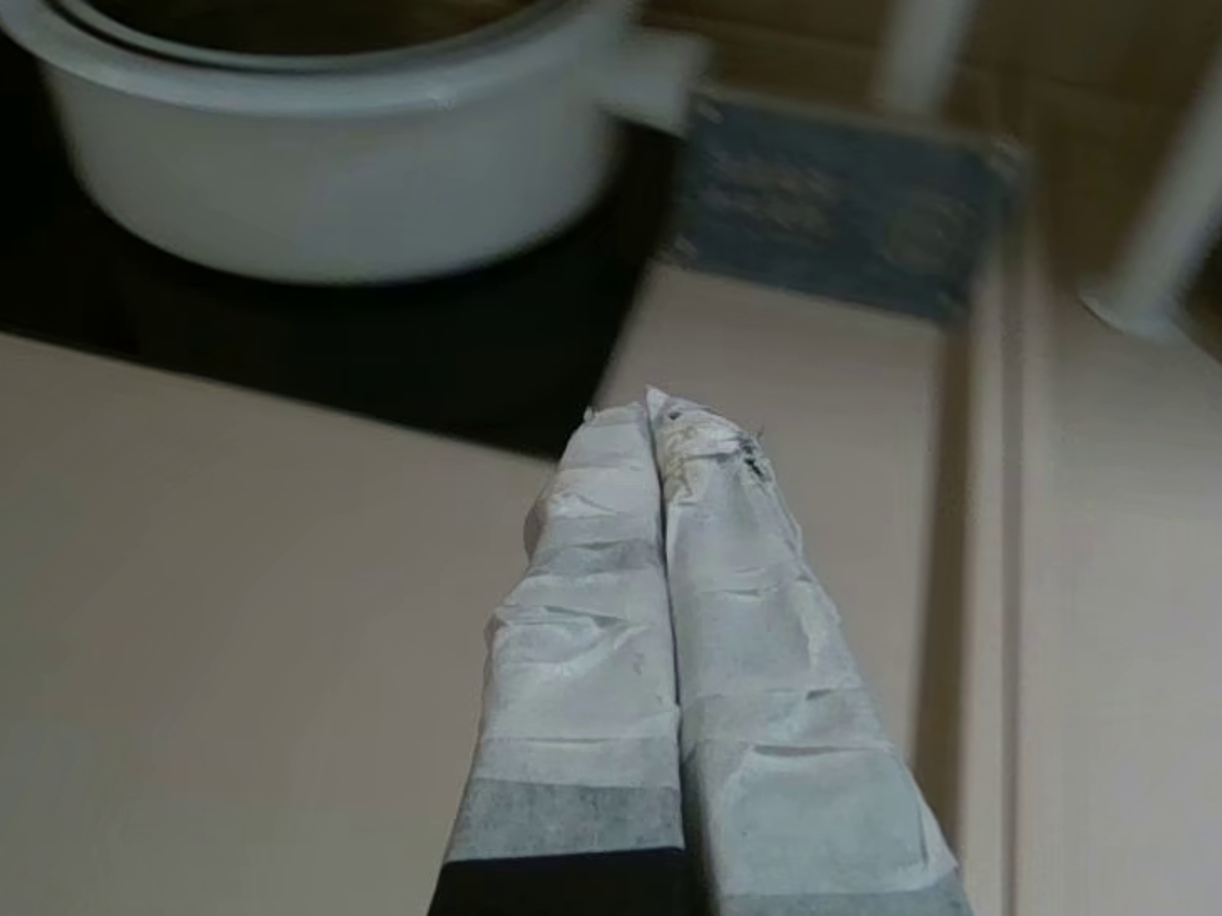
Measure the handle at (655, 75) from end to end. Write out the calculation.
Actual size ~ 4.3 cm
Endpoints: (609, 60), (694, 88)
Size in pixels = sqrt((694 - 609)**2 + (88 - 60)**2) = 89 px
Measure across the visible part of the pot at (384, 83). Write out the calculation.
Actual size ~ 29.8 cm
Endpoints: (47, 83), (694, 83)
Size in pixels = 694 - 47 = 647 px
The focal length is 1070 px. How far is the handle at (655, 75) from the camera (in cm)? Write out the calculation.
Distance = focal length * actual size / size in pixels = 1070 * 4.3 / 89 = 51.7 cm
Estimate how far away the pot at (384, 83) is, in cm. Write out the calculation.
Distance = focal length * actual size / size in pixels = 1070 * 29.8 / 647 = 49.3 cm
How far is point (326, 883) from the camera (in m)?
0.317
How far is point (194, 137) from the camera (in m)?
0.461
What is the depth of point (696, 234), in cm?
53.9
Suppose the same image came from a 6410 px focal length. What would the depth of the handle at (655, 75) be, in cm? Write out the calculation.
Distance = focal length * actual size / size in pixels = 6410 * 4.3 / 89 = 309.7 cm
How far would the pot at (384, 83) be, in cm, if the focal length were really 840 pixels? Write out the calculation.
Distance = focal length * actual size / size in pixels = 840 * 29.8 / 647 = 38.7 cm
